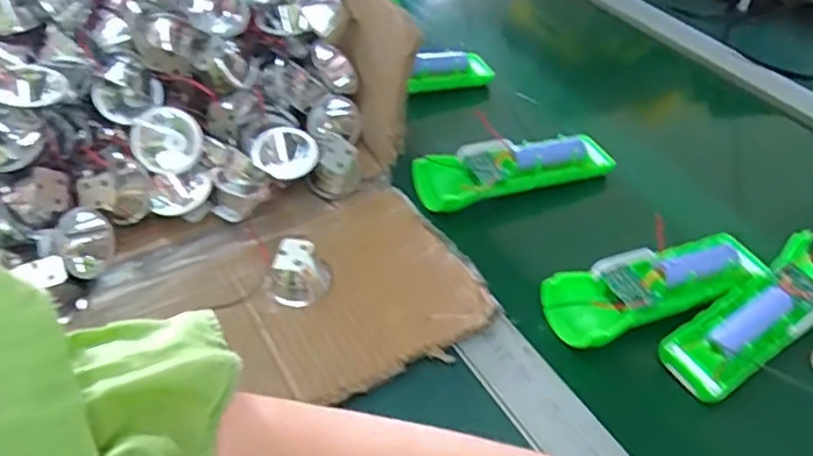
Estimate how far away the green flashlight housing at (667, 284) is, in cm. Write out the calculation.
Opposite edges: (545, 320), (758, 258)
Physical size ≈ 14.8 cm
Size in the image = √((758 - 545)² + (320 - 258)²) = 222 px
Focal length ≈ 650 px
Depth = focal length × physical size / size in the image = 650 × 14.8 / 222 = 43.3 cm
